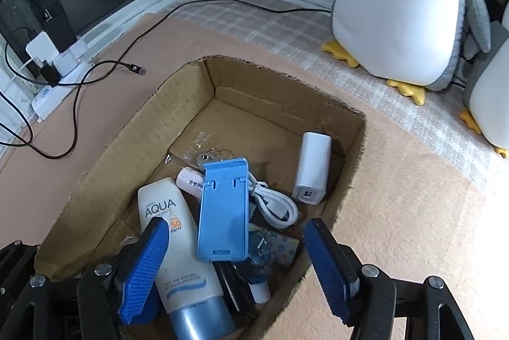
Q1. If the image were spun half a turn in its own plane, would the white charger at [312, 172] lie to the right or left of the blue cap at [207, 321]?
A1. left

Q2. If the arm must stay on the far side of the white charger from the blue cap at [207, 321], which side of the white charger should it be on, right or left?
A2. right

